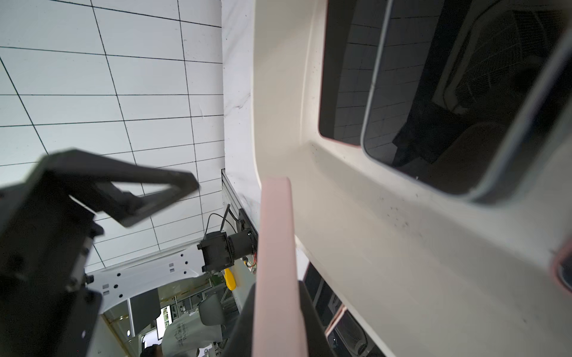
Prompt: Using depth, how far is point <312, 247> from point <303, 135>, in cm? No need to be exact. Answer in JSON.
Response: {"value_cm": 14}

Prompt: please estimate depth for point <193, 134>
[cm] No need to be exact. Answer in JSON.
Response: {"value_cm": 65}

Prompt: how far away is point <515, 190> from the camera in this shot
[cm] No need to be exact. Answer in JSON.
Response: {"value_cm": 11}

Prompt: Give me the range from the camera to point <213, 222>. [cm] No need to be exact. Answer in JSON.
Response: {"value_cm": 86}

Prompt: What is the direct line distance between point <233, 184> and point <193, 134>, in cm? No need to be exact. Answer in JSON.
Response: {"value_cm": 20}

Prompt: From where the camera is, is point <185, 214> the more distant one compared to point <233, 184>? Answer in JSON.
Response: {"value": true}

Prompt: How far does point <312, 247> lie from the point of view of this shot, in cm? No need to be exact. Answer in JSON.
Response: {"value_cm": 17}

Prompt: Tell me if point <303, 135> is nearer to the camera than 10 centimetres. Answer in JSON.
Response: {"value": false}

